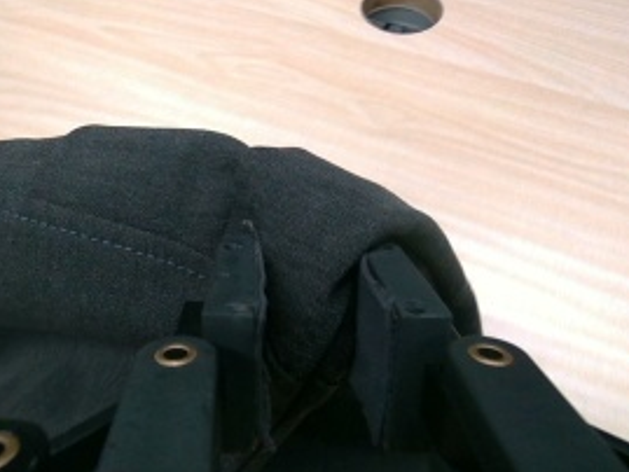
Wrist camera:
Prompt: please estimate depth for point (426, 321)
Answer in a sentence.
Response: In this image, the depth of point (426, 321) is roughly 7.8 cm.

Prompt: please estimate depth for point (183, 204)
Answer in a sentence.
Response: In this image, the depth of point (183, 204) is roughly 14.3 cm.

Prompt: please estimate depth for point (47, 258)
Answer in a sentence.
Response: In this image, the depth of point (47, 258) is roughly 14.5 cm.

Prompt: please estimate depth for point (209, 213)
Answer in a sentence.
Response: In this image, the depth of point (209, 213) is roughly 14.0 cm.

Prompt: please estimate depth for point (396, 171)
Answer in a sentence.
Response: In this image, the depth of point (396, 171) is roughly 26.7 cm.

